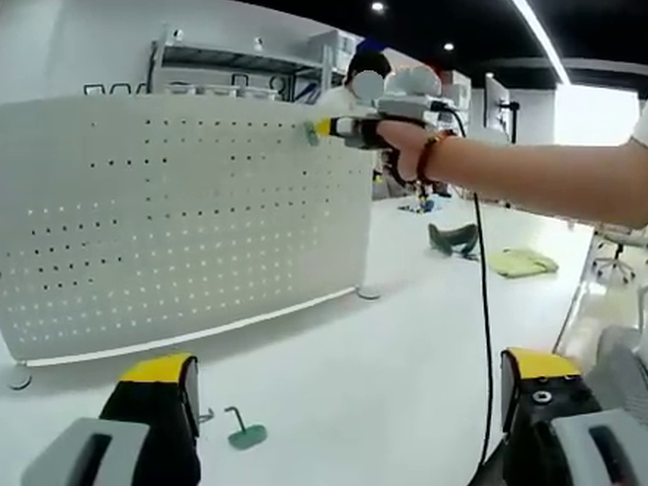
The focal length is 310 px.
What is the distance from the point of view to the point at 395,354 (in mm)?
456

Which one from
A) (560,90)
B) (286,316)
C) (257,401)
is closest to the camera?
(257,401)

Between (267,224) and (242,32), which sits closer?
(267,224)

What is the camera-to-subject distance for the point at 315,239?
57.4cm

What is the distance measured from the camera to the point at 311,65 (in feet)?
8.39

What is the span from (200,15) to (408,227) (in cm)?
278.2

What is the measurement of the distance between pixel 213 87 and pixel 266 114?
6.613 ft

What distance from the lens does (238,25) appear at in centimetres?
248.0

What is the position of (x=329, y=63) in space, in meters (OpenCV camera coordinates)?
(0.027, -1.676, 2.565)

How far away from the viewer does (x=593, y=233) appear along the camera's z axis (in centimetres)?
117.3

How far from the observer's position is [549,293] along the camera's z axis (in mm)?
618

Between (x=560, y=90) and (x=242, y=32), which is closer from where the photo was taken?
(x=242, y=32)

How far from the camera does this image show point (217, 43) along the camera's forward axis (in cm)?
241.9

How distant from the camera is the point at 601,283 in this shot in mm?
2328

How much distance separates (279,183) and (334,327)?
0.868 feet

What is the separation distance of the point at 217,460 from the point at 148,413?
0.27 m

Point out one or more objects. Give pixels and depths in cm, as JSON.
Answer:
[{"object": "loose hook", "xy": [244, 432], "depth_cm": 29.4}, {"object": "table", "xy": [368, 394], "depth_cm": 37.3}]

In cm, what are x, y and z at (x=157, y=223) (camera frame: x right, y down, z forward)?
(-23.4, -2.3, 39.0)
